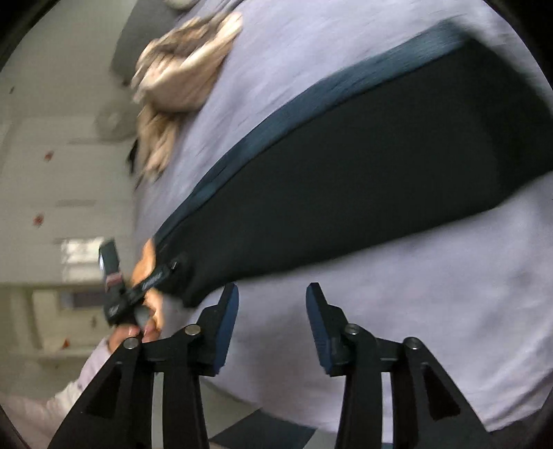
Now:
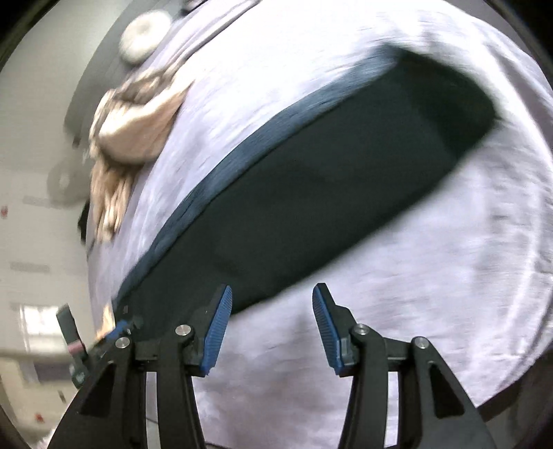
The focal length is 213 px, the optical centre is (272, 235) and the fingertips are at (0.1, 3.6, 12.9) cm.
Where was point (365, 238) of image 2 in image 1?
[379, 244]
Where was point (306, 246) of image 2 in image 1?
[320, 234]
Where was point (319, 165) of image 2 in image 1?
[350, 150]
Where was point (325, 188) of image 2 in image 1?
[351, 178]
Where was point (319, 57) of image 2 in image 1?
[373, 20]
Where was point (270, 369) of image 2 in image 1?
[278, 338]
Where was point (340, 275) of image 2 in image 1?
[346, 273]
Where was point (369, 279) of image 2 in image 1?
[373, 286]
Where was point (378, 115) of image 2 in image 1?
[428, 104]
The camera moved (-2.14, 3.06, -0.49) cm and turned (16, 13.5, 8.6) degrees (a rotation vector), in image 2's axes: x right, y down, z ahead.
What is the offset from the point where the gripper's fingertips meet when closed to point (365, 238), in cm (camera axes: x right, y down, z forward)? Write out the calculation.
Match in image 1: (379, 244)
Lens distortion: small
Corrected for the turn = (379, 244) rotated by (-16, -13.5, -8.6) degrees = (329, 290)
Disparity in y = 290 - 238 = 52 px
Pixels from centre = 290 - 235 = 55 px
Depth = (focal length * move down - pixels from centre * move ahead) / disparity = (213 * 3.06 - 55 * (-0.49)) / 52 = (651.78 - (-26.95)) / 52 = 678.73 / 52 = 13.1 cm
Right of the camera ≈ 6.2 cm
Down from the camera ≈ 0.2 cm
Offset = (right, down, depth) - fingertips = (6.2, 0.2, 13.1) - (0.1, 3.6, 12.9) = (6.1, -3.4, 0.2) cm
Between the fingers? no
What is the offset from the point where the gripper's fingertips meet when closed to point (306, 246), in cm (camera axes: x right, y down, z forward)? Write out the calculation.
Match in image 1: (320, 234)
Lens distortion: small
Corrected for the turn = (320, 234) rotated by (-16, -13.5, -8.6) degrees = (273, 291)
Disparity in y = 291 - 246 = 45 px
Pixels from centre = 291 - 235 = 56 px
Depth = (focal length * move down - pixels from centre * move ahead) / disparity = (213 * 3.06 - 56 * (-0.49)) / 45 = (651.78 - (-27.44)) / 45 = 679.22 / 45 = 15.1 cm
Right of the camera = (x - centre x) * depth / focal length = (306 - 272) * 15.1 / 213 = 2.4 cm
Down from the camera = (y - centre y) * depth / focal length = (246 - 235) * 15.1 / 213 = 0.8 cm
Offset = (right, down, depth) - fingertips = (2.4, 0.8, 15.1) - (0.1, 3.6, 12.9) = (2.3, -2.8, 2.2) cm
Between the fingers? no
